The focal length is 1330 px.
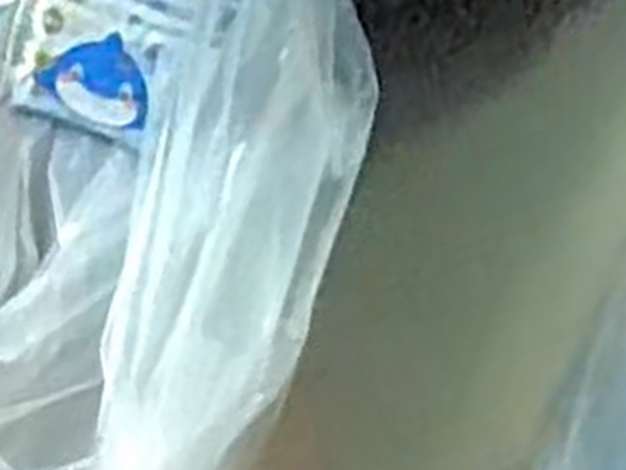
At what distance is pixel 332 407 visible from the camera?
4.912 feet

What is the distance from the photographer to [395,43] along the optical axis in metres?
1.210

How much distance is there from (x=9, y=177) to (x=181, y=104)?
0.465ft

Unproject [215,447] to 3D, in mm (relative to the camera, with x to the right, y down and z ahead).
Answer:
(-50, 110, 686)

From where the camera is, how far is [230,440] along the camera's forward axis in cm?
69.7

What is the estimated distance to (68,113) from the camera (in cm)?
88.7

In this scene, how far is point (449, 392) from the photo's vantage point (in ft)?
4.706

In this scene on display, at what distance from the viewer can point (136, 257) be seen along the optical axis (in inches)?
28.24

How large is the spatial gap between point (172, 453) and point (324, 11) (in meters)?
0.323

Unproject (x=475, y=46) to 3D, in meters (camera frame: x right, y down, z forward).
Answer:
(0.130, -0.155, 1.175)

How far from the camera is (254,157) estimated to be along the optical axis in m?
0.791

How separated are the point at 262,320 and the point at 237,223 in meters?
0.063

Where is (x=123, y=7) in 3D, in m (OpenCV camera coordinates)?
(-0.124, -0.148, 0.872)

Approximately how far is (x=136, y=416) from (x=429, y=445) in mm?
825

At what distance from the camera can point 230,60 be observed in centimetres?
82.2

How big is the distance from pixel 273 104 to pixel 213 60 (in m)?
0.048

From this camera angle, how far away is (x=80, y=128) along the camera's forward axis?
886mm
